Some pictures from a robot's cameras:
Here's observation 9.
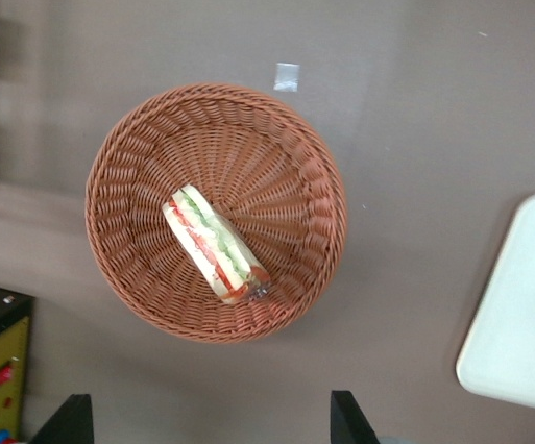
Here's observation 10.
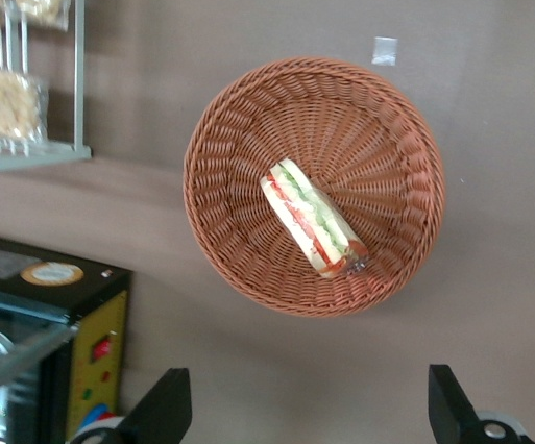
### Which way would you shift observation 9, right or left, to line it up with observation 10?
Right.

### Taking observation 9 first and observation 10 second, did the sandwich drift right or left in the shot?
Right.

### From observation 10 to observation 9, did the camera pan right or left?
Right.

